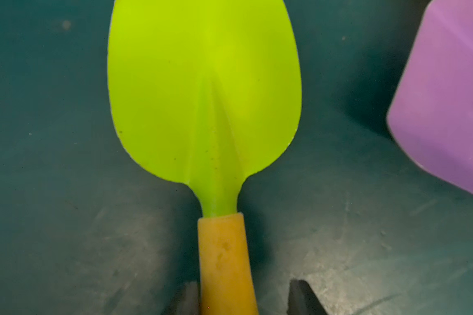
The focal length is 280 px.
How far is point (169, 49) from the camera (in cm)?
9.5
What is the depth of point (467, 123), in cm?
10.8
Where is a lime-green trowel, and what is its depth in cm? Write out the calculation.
Location: (204, 60)
Opposite edges: (112, 115), (299, 115)
Apparent span = 299 - 112 = 187 px
Real span ≈ 6.8 cm
Depth = focal length × real span / apparent span = 280 × 6.8 / 187 = 10.2 cm
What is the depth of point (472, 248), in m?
0.12
